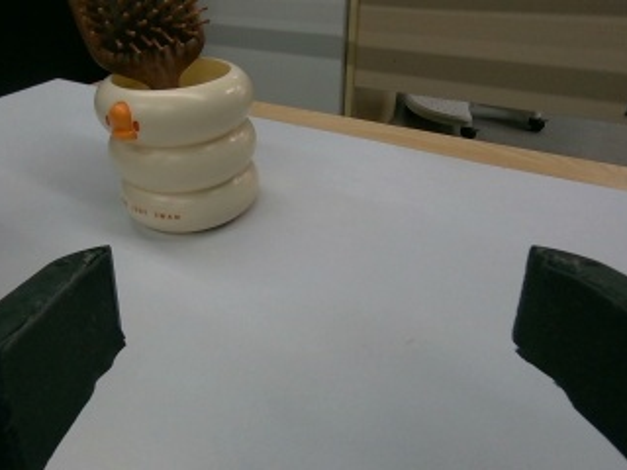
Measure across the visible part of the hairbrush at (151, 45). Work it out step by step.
True span ≈ 7.3 cm
Edge pixels: (87, 45), (202, 45)
Span in pixels = 202 - 87 = 115 px
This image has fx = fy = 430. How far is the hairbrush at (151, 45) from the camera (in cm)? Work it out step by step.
Depth = focal length × true span / span in pixels = 430 × 7.3 / 115 = 27.3 cm
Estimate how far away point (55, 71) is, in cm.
115.4
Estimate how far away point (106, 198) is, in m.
0.343
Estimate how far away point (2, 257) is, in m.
0.286
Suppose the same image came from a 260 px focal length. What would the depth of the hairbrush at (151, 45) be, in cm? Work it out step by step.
Depth = focal length × true span / span in pixels = 260 × 7.3 / 115 = 16.5 cm
